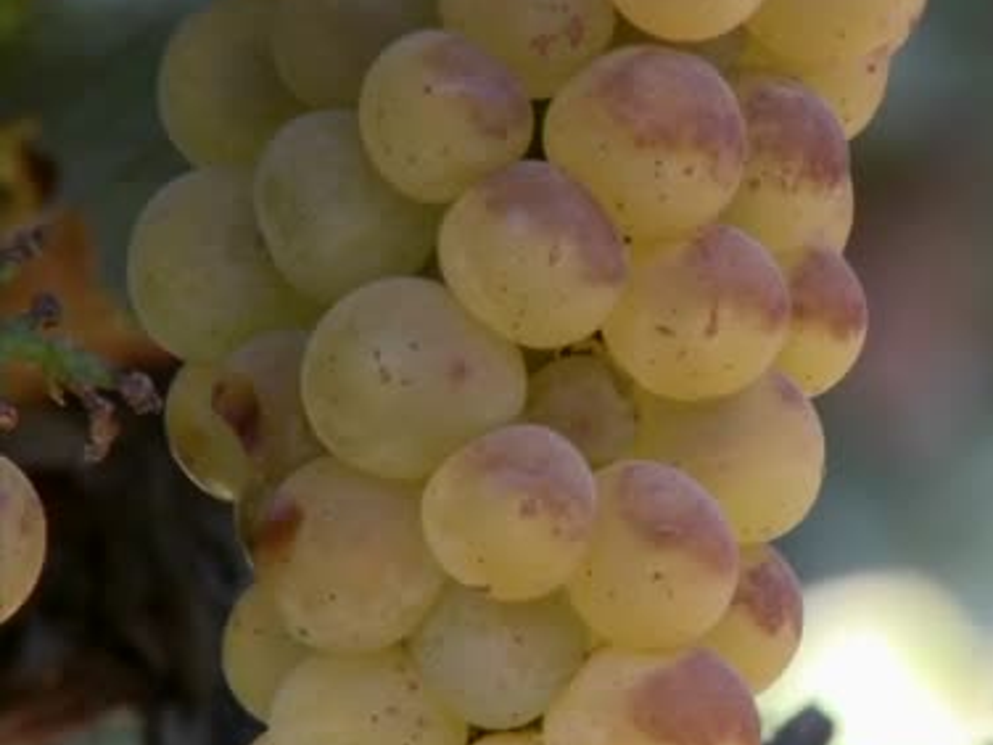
Find the depth of the green grape @ x=405, y=379. -> 11.7 inches
How far is the spot at x=606, y=624 from where the picture was taken? -> 11.7 inches
How far does the camera sit from the spot at x=373, y=30? -> 12.2 inches
